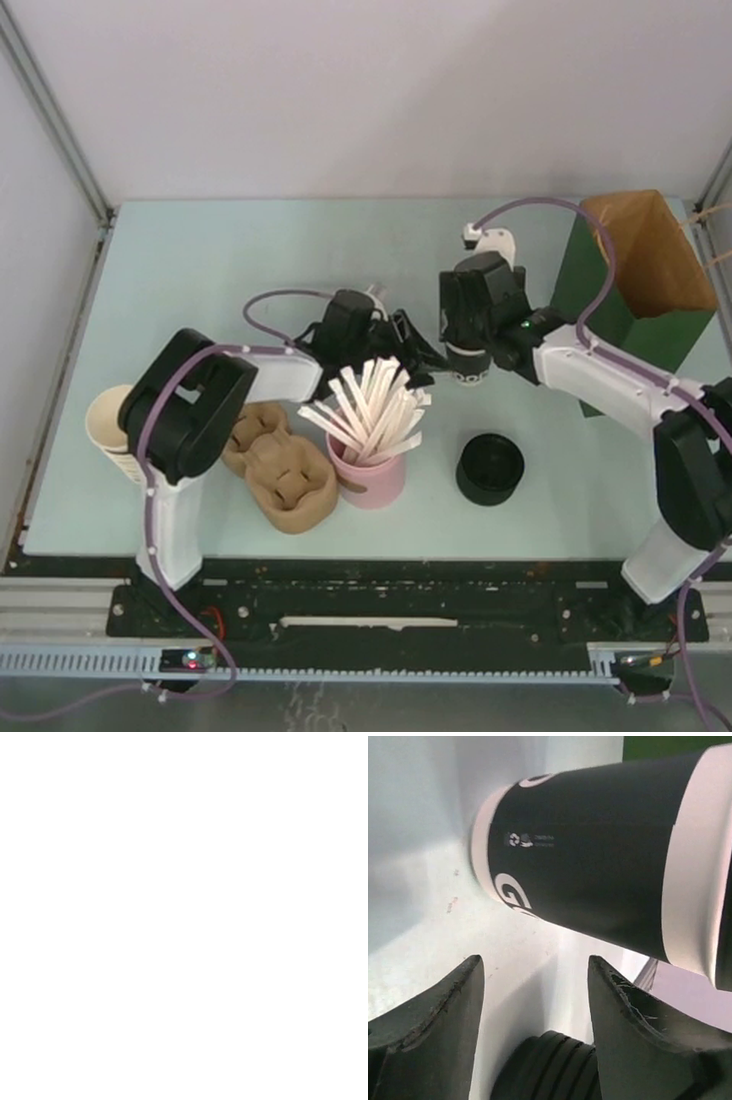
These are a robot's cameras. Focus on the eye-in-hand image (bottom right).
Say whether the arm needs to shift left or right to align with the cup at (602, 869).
right
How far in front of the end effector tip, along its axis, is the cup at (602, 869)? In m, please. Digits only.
0.010
